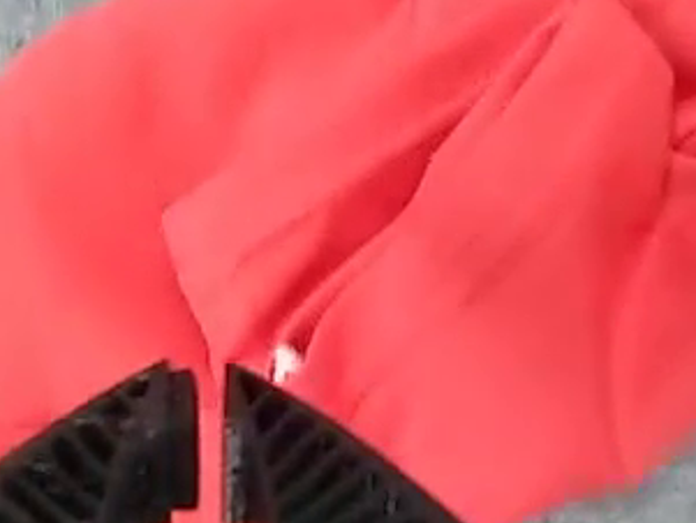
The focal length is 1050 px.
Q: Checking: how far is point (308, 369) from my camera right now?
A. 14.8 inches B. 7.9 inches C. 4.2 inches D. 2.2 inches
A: B.
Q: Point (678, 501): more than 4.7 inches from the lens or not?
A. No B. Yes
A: B.
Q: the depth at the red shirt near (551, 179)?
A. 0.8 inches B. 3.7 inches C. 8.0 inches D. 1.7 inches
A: C.
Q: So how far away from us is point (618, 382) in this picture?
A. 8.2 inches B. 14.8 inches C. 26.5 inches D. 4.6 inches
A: A.
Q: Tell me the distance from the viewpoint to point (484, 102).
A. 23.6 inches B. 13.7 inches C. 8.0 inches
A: C.
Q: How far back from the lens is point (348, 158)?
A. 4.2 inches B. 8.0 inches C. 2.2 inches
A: B.
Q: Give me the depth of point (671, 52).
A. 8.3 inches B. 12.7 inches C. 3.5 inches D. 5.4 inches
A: A.
